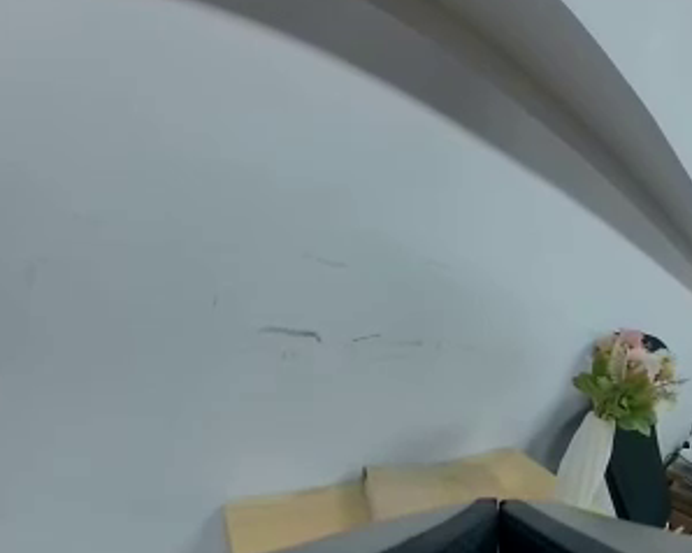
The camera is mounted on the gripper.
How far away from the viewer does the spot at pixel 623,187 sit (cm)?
69.8
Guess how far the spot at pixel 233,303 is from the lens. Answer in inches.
18.1
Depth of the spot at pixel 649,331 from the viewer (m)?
0.896
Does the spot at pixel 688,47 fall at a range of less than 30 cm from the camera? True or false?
false
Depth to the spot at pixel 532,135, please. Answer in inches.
22.5
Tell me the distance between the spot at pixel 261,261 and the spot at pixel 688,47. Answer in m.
0.939
